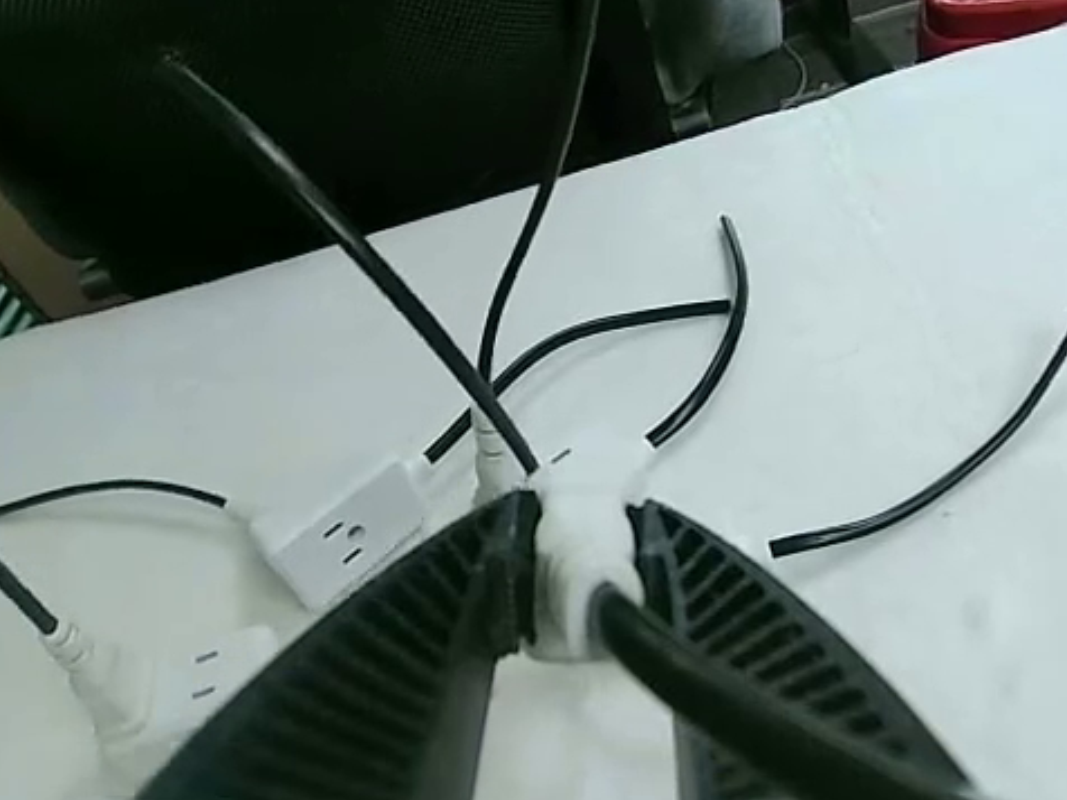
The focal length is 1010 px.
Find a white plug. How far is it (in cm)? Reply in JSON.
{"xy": [328, 545], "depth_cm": 29.7}
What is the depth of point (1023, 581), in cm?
25.6
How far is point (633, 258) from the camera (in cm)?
39.6
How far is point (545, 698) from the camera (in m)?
0.267
